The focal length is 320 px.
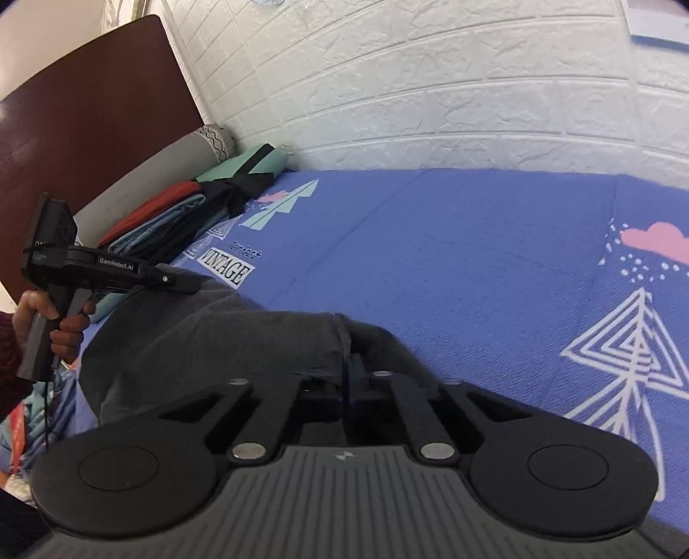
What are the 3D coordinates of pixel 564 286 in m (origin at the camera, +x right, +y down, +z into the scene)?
(0.144, 0.006, 0.177)

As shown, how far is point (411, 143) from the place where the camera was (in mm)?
471

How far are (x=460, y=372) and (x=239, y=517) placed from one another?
0.154 meters

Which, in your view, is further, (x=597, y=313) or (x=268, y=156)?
(x=268, y=156)

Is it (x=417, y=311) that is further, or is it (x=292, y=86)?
(x=292, y=86)

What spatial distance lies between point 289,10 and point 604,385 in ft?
2.132

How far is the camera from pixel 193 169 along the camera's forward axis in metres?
0.772

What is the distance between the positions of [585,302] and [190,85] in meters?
1.104

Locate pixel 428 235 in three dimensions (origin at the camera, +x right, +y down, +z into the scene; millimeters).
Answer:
(76, -38, 285)

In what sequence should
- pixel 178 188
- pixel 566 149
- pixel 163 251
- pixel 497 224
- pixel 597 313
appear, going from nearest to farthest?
pixel 597 313
pixel 497 224
pixel 566 149
pixel 163 251
pixel 178 188

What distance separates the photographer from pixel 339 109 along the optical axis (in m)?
0.523

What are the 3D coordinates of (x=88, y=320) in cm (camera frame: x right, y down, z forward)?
(-25.0, 4.3, 23.8)

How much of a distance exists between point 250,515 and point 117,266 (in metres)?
0.273

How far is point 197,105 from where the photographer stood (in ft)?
2.791

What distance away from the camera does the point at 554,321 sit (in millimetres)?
162

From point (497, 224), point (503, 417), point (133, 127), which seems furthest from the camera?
point (133, 127)

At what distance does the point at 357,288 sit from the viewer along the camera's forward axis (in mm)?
267

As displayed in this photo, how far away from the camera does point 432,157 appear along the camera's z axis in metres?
0.460

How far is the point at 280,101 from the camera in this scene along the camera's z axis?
61.4 centimetres

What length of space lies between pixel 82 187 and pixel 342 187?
85.8 cm

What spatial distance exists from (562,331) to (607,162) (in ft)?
0.878

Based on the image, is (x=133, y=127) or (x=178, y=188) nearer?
(x=178, y=188)

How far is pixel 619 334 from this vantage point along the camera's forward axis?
133 mm
